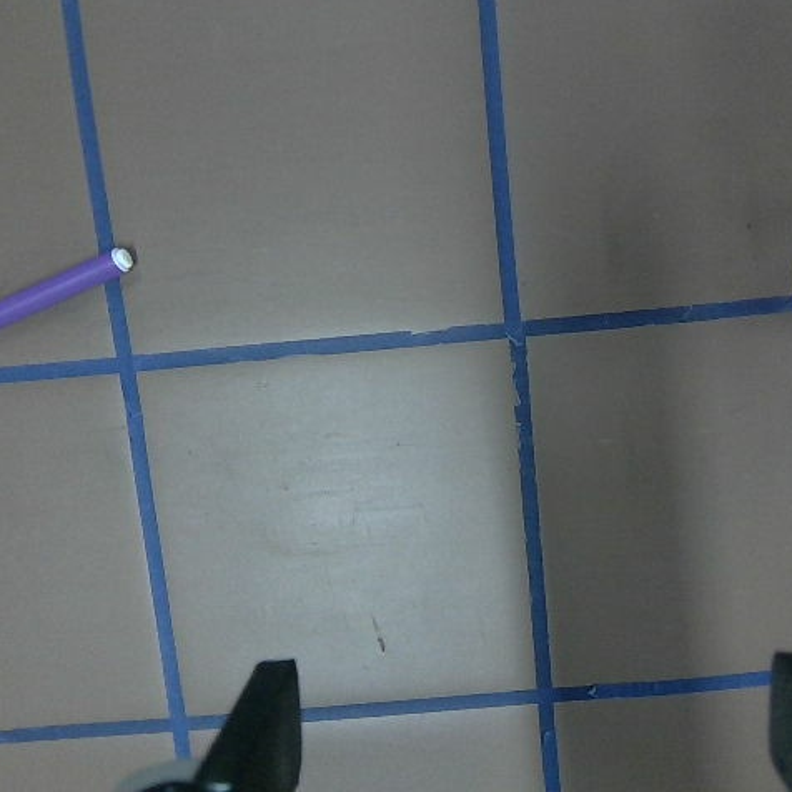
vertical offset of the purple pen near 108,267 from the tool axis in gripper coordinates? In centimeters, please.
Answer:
Shift 9.9 centimeters up.
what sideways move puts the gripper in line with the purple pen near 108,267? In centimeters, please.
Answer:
Best guess: 22.7 centimeters left.
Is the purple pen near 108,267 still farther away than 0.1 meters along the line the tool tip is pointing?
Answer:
yes
